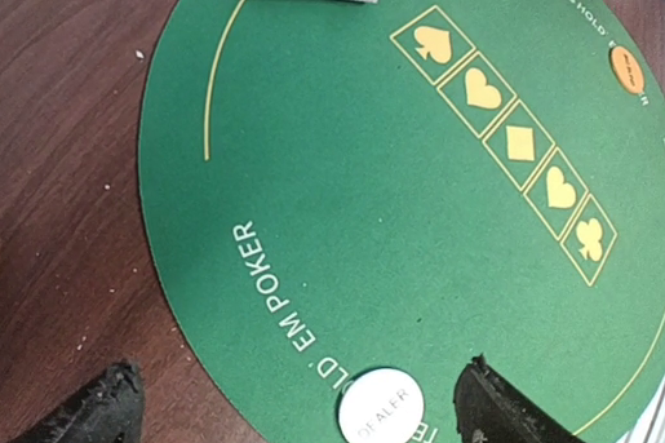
Question: Distance of the orange disc at (x=630, y=69) from the gripper fingertips? Report lengths in m.
Answer: 0.422 m

Question: Check whether the white dealer disc at (x=382, y=408) lies right of the TCP. Return a boolean.
Answer: true

Question: how far ahead of the gripper tips is the white dealer disc at (x=382, y=408) along its axis
Report lengths in m.
Answer: 0.067 m

